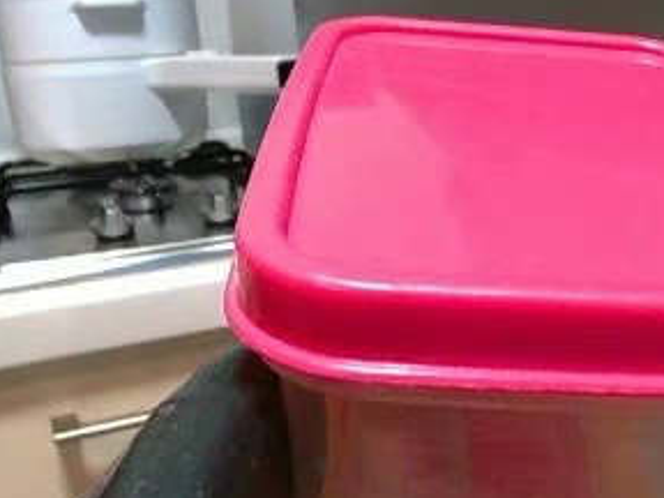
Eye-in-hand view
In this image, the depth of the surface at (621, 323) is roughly 70 mm.
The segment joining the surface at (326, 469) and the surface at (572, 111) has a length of 62 mm.
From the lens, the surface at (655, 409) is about 72 mm away.
